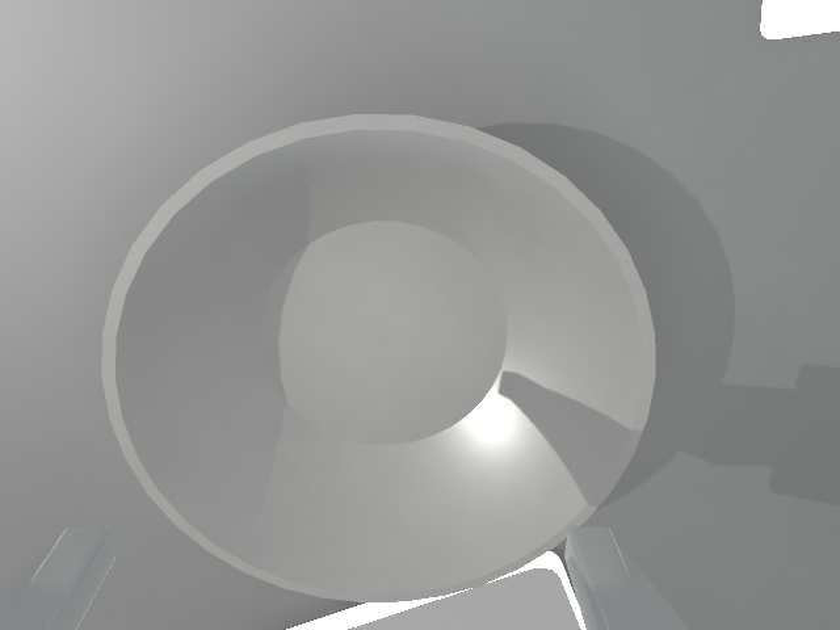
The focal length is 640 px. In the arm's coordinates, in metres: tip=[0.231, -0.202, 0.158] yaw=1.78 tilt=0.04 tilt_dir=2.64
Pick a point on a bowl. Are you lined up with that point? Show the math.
Bowl: pixel (378, 357)
Going straight down, the gripper lands at: (361, 332)
Offset right in the image ≈ 0.004 m
Offset up in the image ≈ -0.008 m
Image right, in the arm's axes = (cos(yaw), sin(yaw)) = (cos(1.78), sin(1.78)) = (-0.208, 0.978)
Image up, in the arm's axes = (-sin(yaw), cos(yaw)) = (-0.978, -0.208)
Move = offset right · image right + offset up · image up = 0.004 · (-0.208, 0.978) + (-0.008) · (-0.978, -0.208) = (0.007, 0.006) m
New position = tip + move = (0.231, -0.202) + (0.007, 0.006) = (0.238, -0.196) m
Distance to move = √(0.007² + 0.006²) = 0.009 m
Lined up (within 0.02 m)? 0.009 < 0.02, so yes
